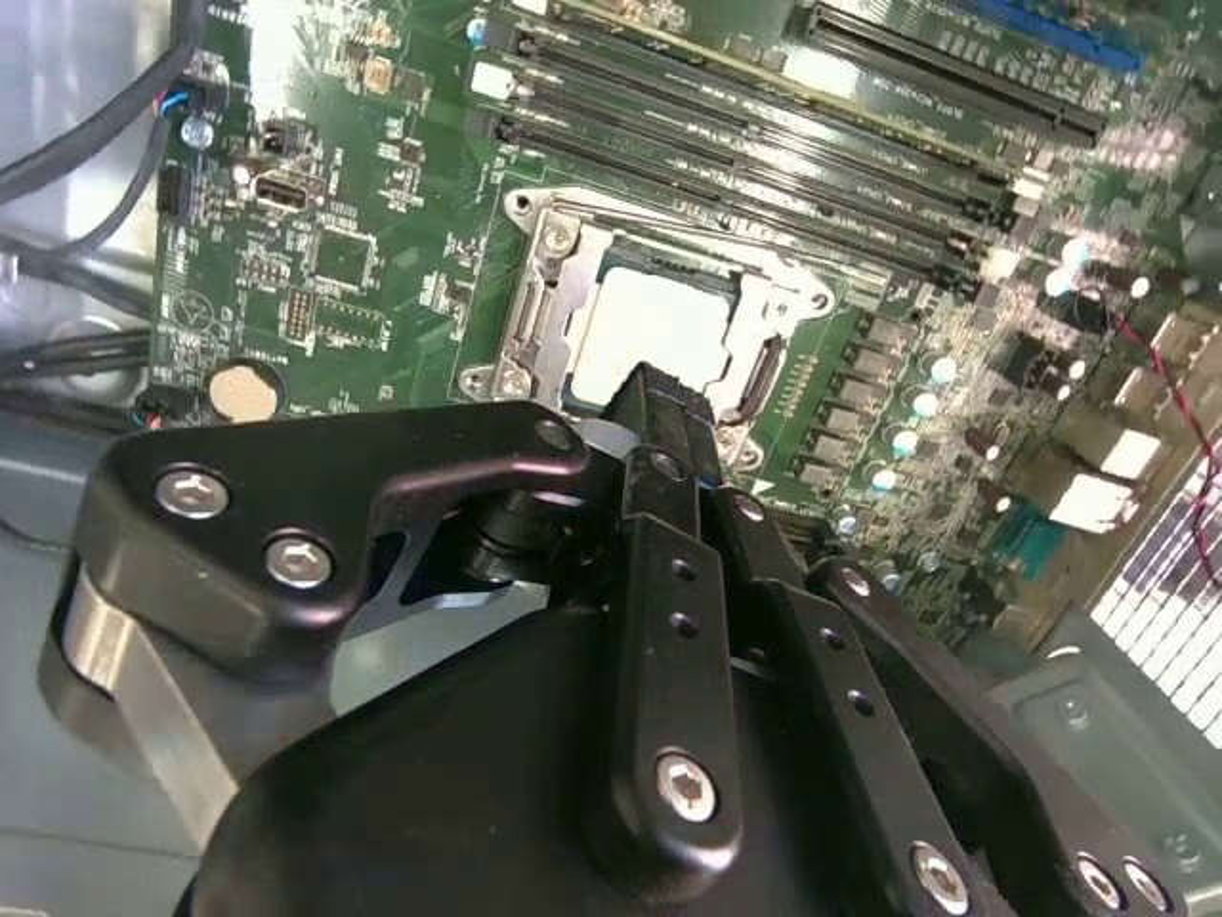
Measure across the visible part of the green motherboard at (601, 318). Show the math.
True size ≈ 32.4 cm
Endpoints: (157, 318), (1207, 318)
Size in the image = 1207 - 157 = 1050 px
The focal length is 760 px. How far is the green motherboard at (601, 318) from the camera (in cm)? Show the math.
Distance from the camera = focal length · true size / size in the image = 760 · 32.4 / 1050 = 23.5 cm
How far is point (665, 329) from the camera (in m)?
0.23
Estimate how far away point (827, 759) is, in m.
0.08
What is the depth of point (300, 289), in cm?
22.6
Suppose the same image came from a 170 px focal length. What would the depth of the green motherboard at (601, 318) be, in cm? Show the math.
Distance from the camera = focal length · true size / size in the image = 170 · 32.4 / 1050 = 5.2 cm
